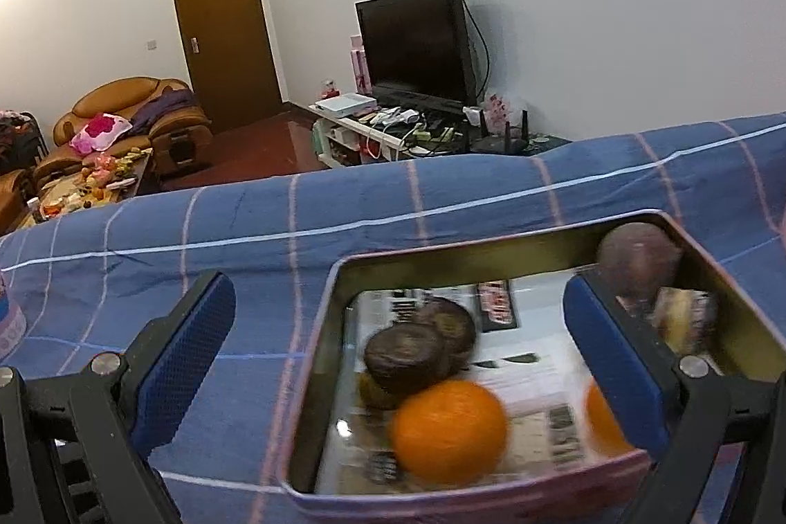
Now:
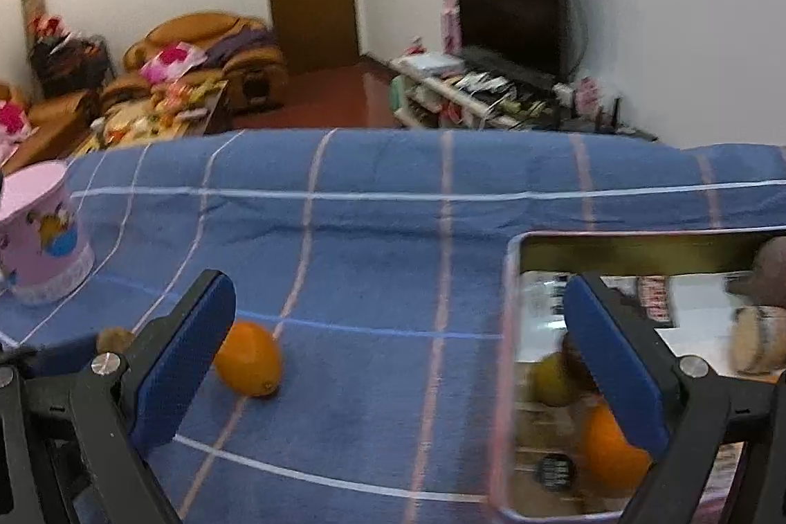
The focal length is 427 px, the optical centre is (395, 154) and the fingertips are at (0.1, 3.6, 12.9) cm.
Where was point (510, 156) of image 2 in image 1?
[349, 190]
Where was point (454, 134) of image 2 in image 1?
[300, 177]
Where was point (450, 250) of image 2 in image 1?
[299, 281]
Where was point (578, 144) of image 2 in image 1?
[411, 169]
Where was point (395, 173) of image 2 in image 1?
[250, 218]
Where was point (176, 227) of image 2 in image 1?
[86, 287]
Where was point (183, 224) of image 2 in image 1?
[91, 284]
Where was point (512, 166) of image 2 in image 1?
[349, 199]
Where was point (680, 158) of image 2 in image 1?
[520, 164]
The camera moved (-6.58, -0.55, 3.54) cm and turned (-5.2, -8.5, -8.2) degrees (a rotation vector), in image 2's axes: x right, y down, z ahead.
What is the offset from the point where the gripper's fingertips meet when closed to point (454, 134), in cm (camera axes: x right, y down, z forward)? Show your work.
Match in image 1: (300, 177)
Lens distortion: small
Without the rotation = (300, 177) rotated by (5.2, 8.5, 8.2) degrees = (365, 129)
Disparity in x = 365 - 454 = -89 px
Pixels from centre = 365 - 395 = -30 px
Depth = (focal length * move right - pixels from centre * move ahead) / disparity = (427 * (-6.58) - (-30) * 3.54) / (-89) = (-2809.66 - (-106.2)) / (-89) = -2703.46 / (-89) = 30.4 cm
Right of the camera = (x - centre x) * depth / focal length = (454 - 395) * 30.4 / 427 = 4.2 cm
Down from the camera = (y - centre y) * depth / focal length = (134 - 154) * 30.4 / 427 = -1.4 cm
From the fingertips = (right, down, depth) - fingertips = (4.2, -1.4, 30.4) - (0.1, 3.6, 12.9) = (4.1, -5.0, 17.5) cm
Between the fingers? no
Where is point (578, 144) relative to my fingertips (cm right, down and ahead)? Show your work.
Match in image 1: (411, 169)
Lens distortion: too large to triangulate
Depth ~ 27.0 cm
Right of the camera ~ 12.4 cm
Down from the camera ~ -0.7 cm
From the fingertips = (right, down, depth) - fingertips = (12.4, -0.7, 27.0) - (0.1, 3.6, 12.9) = (12.3, -4.3, 14.1) cm
Between the fingers? no
